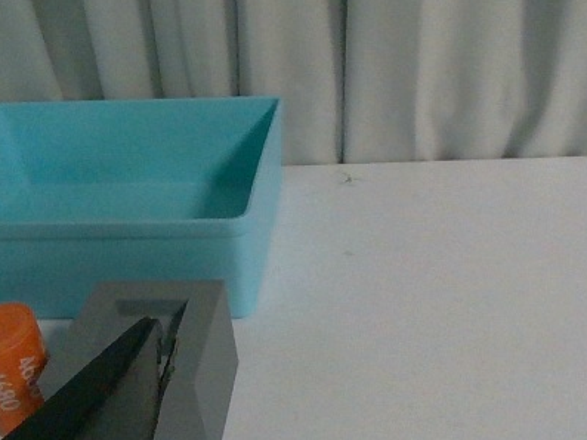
Approaching the orange cylinder at (0, 365) to sweep it over to the square-recess cube at (179, 365): come at it from the left or right, in camera terms?
Left.
In the camera image, the square-recess cube at (179, 365) is present on which side of the orange cylinder at (0, 365): right or left?
Right.
